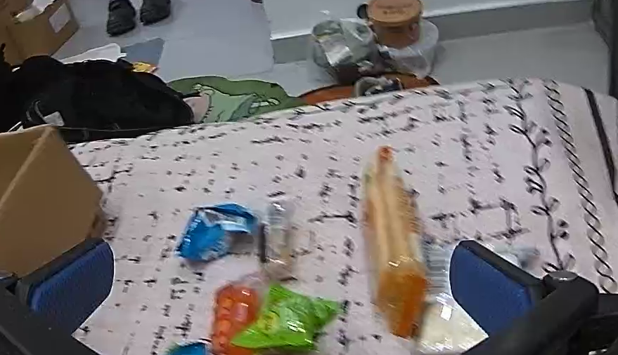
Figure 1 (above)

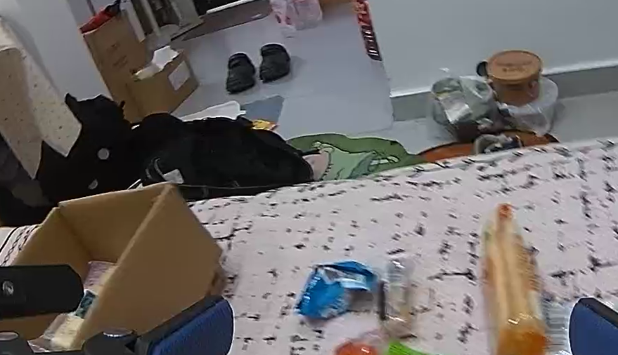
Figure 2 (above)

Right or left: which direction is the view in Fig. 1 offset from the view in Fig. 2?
Right.
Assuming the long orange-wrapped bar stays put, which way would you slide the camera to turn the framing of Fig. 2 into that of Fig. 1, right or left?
Right.
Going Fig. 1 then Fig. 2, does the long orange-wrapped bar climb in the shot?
No.
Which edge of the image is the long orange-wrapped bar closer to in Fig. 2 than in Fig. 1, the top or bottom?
Bottom.
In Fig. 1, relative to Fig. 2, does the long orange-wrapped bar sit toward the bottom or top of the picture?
Top.
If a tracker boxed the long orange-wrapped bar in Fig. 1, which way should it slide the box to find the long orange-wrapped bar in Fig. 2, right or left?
Right.
